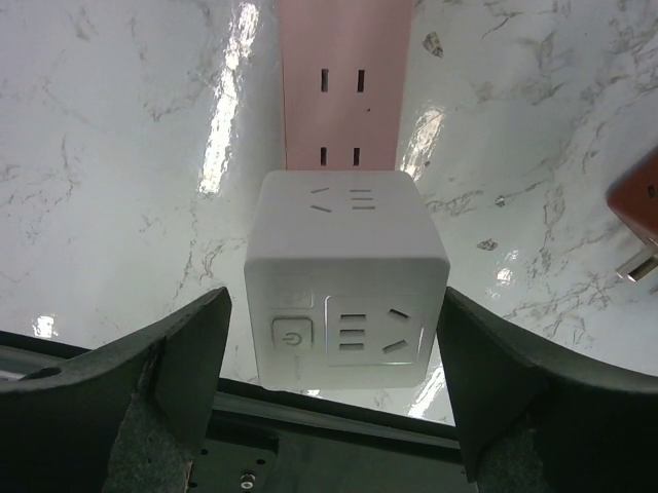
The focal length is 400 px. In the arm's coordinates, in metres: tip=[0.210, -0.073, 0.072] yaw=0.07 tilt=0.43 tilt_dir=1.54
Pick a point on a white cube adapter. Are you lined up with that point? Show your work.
White cube adapter: at (344, 277)
Where the gripper would land: (329, 298)
Error right in the image ≈ 0.004 m
Error up in the image ≈ 0.026 m
Image right, in the arm's axes = (cos(yaw), sin(yaw)) = (cos(0.07), sin(0.07)) = (0.998, 0.070)
Image up, in the arm's axes = (-sin(yaw), cos(yaw)) = (-0.070, 0.998)
Move = error right · image right + error up · image up = 0.004 · (0.998, 0.070) + 0.026 · (-0.070, 0.998) = (0.002, 0.026) m
Target = tip + move = (0.210, -0.073) + (0.002, 0.026) = (0.212, -0.047) m
Distance to move = √(0.002² + 0.026²) = 0.026 m
Lined up (within 0.02 m)? 0.026 ≥ 0.02, so no
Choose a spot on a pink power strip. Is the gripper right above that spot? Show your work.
Pink power strip: at (344, 83)
Where the gripper would land: (329, 298)
Error right in the image ≈ 0.007 m
Error up in the image ≈ 0.073 m
Image right, in the arm's axes = (cos(yaw), sin(yaw)) = (cos(0.07), sin(0.07)) = (0.998, 0.070)
Image up, in the arm's axes = (-sin(yaw), cos(yaw)) = (-0.070, 0.998)
Move = error right · image right + error up · image up = 0.007 · (0.998, 0.070) + 0.073 · (-0.070, 0.998) = (0.002, 0.073) m
Target = tip + move = (0.210, -0.073) + (0.002, 0.073) = (0.212, 0.000) m
Distance to move = √(0.002² + 0.073²) = 0.073 m
Lined up (within 0.02 m)? 0.073 ≥ 0.02, so no
